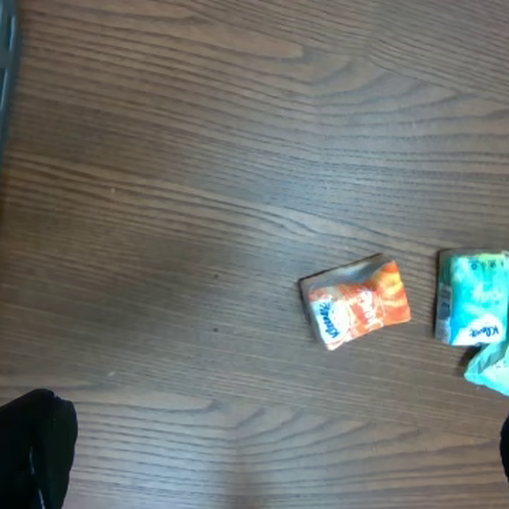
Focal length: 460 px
- Gripper aimed at the small orange packet, within 2 in? Answer yes or no.
- no
- Is the gripper going to be short of the small orange packet even after moving 5 in in the direction it points? Answer yes or no.
- yes
